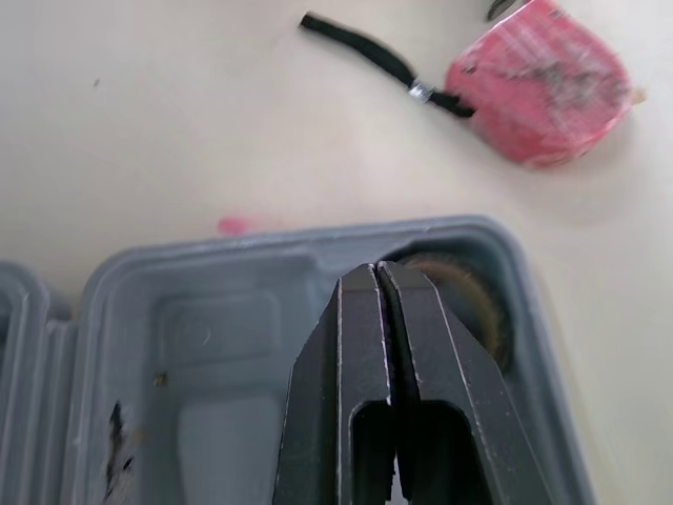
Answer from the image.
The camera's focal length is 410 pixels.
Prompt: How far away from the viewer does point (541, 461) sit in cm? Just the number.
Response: 10

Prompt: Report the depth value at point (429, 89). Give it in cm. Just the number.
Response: 15

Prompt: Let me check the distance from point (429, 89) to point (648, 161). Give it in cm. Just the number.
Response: 8

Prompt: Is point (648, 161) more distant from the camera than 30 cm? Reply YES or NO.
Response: NO.

